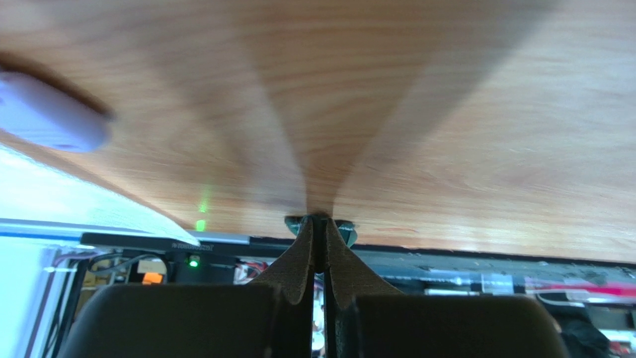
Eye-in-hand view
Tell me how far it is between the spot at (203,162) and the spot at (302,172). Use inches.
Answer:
1.1in.
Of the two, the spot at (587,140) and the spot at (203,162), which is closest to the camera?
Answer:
The spot at (587,140).
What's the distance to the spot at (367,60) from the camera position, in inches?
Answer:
1.7in.
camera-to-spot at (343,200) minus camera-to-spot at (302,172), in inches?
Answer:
1.1in.
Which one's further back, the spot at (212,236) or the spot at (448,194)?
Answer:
The spot at (212,236).
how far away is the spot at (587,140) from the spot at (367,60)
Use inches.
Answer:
1.9in.
